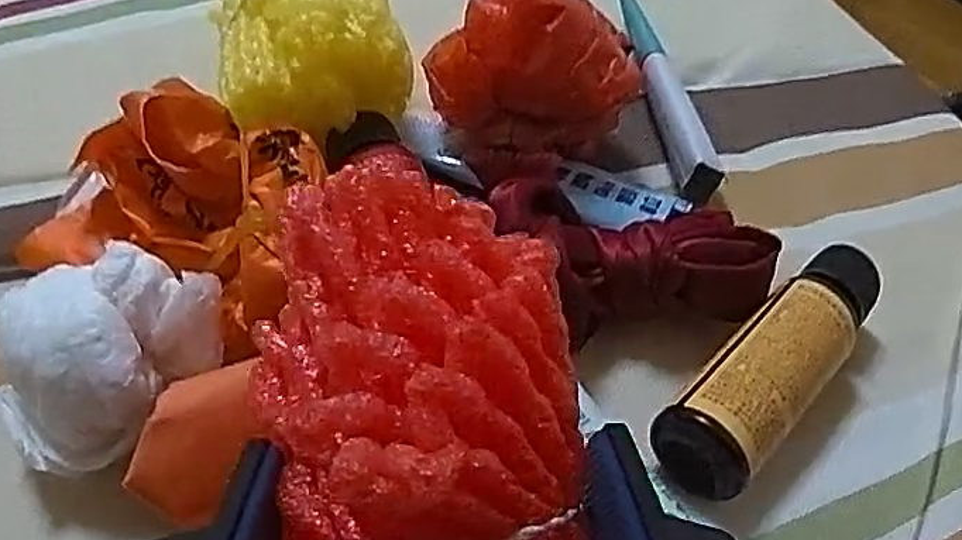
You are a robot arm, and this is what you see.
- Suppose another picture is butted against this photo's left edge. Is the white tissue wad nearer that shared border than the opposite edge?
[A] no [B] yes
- [B] yes
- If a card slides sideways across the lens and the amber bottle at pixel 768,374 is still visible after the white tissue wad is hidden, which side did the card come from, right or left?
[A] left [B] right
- [A] left
